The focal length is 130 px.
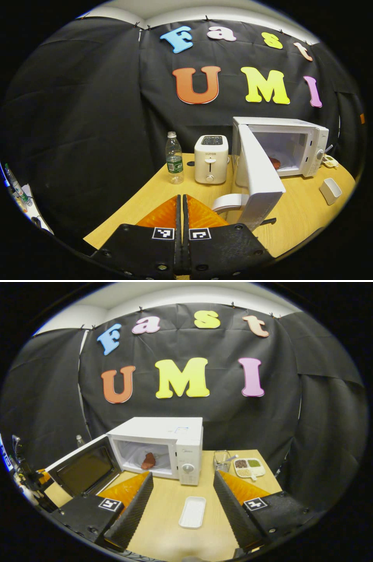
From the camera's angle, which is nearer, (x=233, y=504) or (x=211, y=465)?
(x=233, y=504)

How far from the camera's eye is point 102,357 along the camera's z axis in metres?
0.767

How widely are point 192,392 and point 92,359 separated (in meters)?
1.019

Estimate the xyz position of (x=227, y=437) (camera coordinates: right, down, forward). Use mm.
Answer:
(292, 119, 845)

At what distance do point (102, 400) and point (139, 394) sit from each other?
390 millimetres

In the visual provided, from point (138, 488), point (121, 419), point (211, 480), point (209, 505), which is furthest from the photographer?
point (121, 419)

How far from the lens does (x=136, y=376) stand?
0.810 metres

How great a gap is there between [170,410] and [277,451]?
3.106 ft

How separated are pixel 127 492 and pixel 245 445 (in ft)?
2.970

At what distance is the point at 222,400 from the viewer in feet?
2.556

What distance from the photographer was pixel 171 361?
0.762m

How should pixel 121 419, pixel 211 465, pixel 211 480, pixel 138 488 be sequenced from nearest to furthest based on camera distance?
pixel 138 488, pixel 211 480, pixel 211 465, pixel 121 419

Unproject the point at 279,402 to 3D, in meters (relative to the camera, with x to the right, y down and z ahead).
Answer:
(0.668, -0.160, 0.700)

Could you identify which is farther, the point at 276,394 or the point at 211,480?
the point at 276,394

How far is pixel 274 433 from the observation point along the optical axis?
30.24 inches

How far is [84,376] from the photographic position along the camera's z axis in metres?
0.826

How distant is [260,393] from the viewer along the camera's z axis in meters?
0.712

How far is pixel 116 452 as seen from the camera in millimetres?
499

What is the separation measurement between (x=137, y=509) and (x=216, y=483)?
9.1cm

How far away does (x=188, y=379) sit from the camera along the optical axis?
78.6cm

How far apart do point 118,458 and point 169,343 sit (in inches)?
34.97

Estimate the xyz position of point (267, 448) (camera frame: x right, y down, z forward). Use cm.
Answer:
(64.5, 23.2, 81.2)

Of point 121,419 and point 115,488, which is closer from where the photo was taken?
point 115,488
